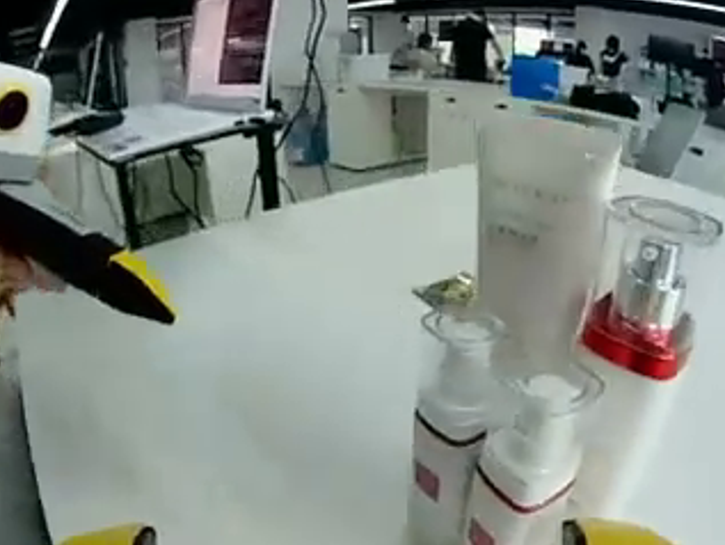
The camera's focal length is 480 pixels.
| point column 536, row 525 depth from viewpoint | 0.14 m. |
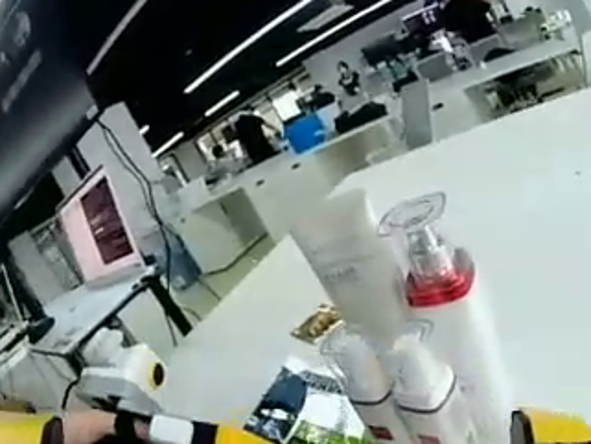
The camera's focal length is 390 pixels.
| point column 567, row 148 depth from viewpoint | 0.55 m. |
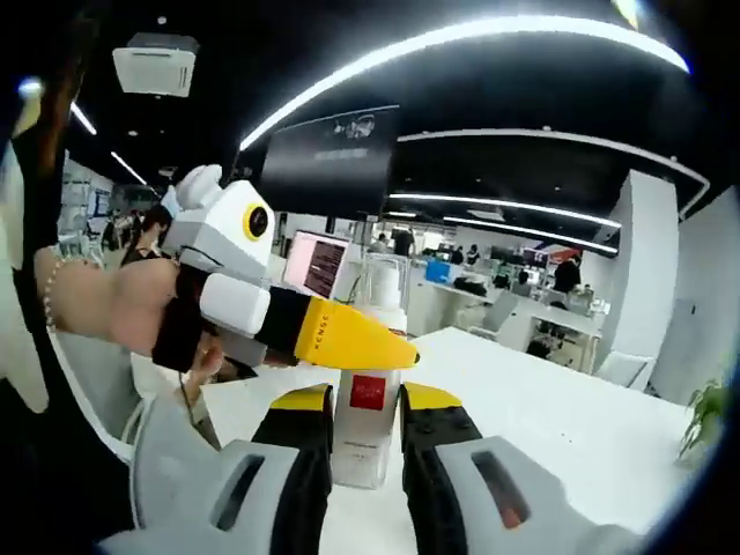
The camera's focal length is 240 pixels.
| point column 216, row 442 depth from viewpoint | 0.32 m. |
